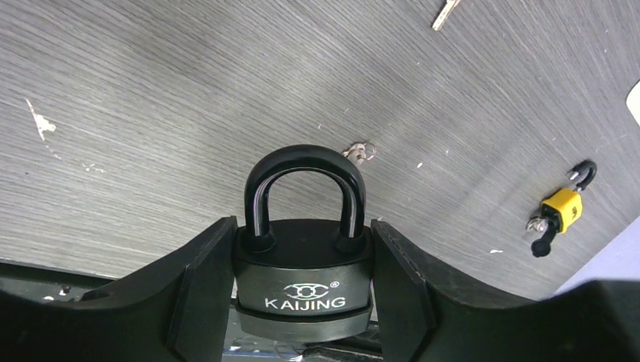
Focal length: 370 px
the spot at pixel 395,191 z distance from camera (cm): 34.1
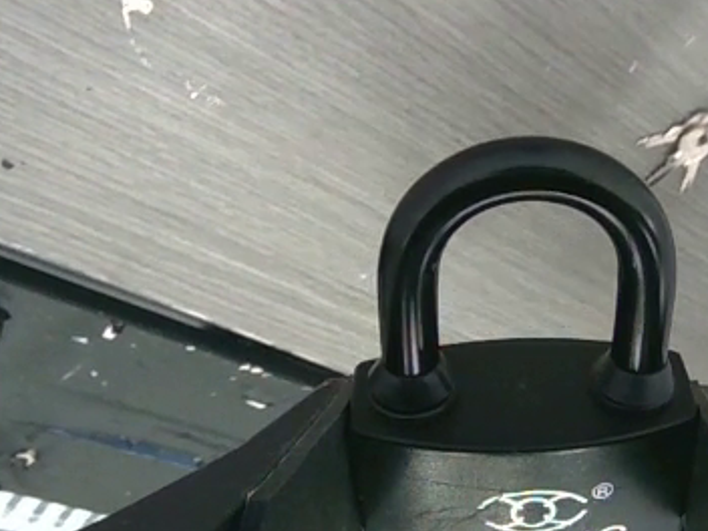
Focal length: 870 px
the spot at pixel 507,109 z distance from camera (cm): 31.2
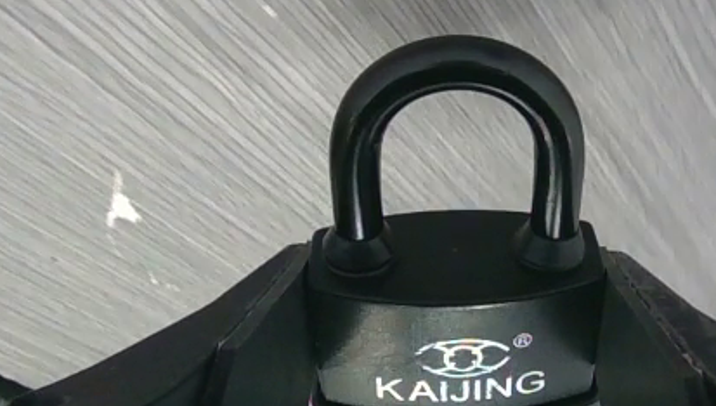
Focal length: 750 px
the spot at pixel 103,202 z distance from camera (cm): 23.2
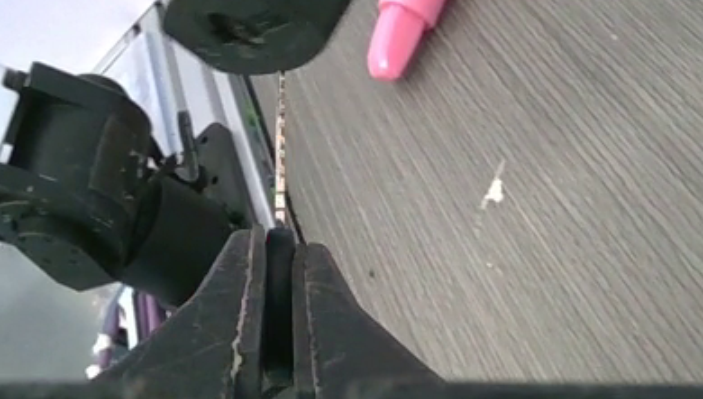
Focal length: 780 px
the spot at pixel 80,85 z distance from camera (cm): 36.0
